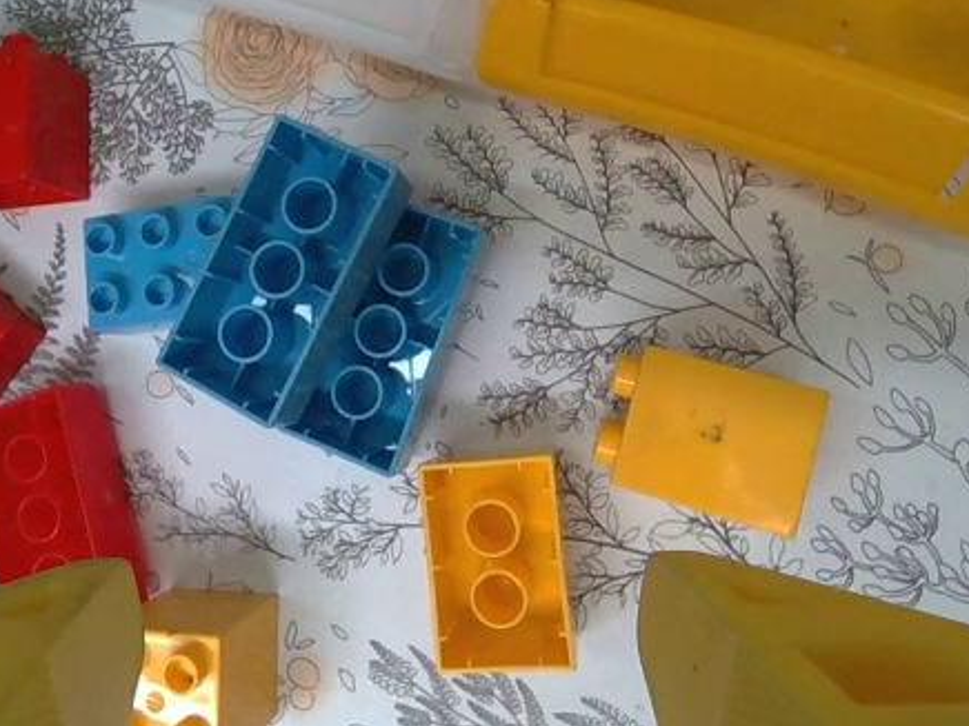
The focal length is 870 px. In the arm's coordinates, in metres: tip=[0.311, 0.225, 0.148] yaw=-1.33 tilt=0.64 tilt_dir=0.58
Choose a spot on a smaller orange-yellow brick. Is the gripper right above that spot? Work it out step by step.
Smaller orange-yellow brick: pixel (490, 511)
Where the gripper would land: (503, 495)
Offset right in the image ≈ -0.004 m
Offset up in the image ≈ -0.004 m
Image right, in the arm's axes = (cos(yaw), sin(yaw)) = (cos(-1.33), sin(-1.33)) = (0.238, -0.971)
Image up, in the arm's axes = (-sin(yaw), cos(yaw)) = (0.971, 0.238)
Move = offset right · image right + offset up · image up = -0.004 · (0.238, -0.971) + (-0.004) · (0.971, 0.238) = (-0.005, 0.003) m
Goal = tip + move = (0.311, 0.225) + (-0.005, 0.003) = (0.306, 0.228) m
Length of the move = √((-0.005)² + 0.003²) = 0.006 m
Lined up (within 0.02 m)? 0.006 < 0.02, so yes
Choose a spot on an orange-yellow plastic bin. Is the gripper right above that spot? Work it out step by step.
Orange-yellow plastic bin: pixel (898, 5)
Where the gripper would land: (503, 495)
Offset right in the image ≈ 0.101 m
Offset up in the image ≈ 0.116 m
Image right, in the arm's axes = (cos(yaw), sin(yaw)) = (cos(-1.33), sin(-1.33)) = (0.238, -0.971)
Image up, in the arm's axes = (-sin(yaw), cos(yaw)) = (0.971, 0.238)
Move = offset right · image right + offset up · image up = 0.101 · (0.238, -0.971) + 0.116 · (0.971, 0.238) = (0.137, -0.070) m
Goal = tip + move = (0.311, 0.225) + (0.137, -0.070) = (0.448, 0.155) m
Length of the move = √(0.137² + (-0.070)²) = 0.154 m
Lined up (within 0.02 m)? 0.154 ≥ 0.02, so no
